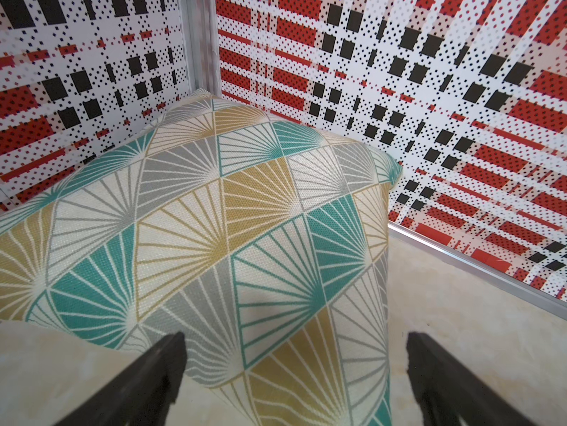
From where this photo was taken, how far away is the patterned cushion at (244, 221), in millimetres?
199

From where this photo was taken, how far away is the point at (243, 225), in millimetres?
197

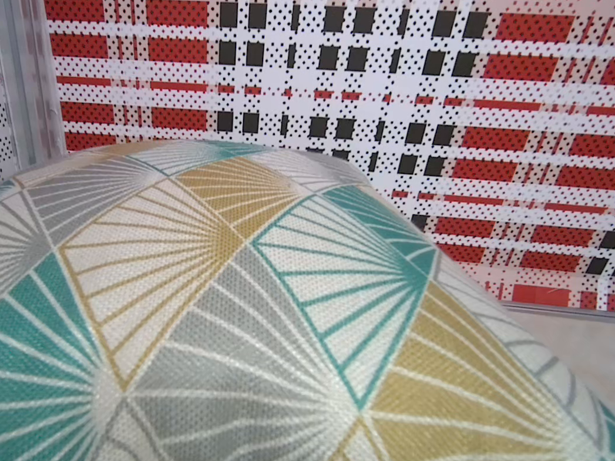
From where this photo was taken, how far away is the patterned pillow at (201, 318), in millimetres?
136

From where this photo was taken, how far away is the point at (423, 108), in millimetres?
496

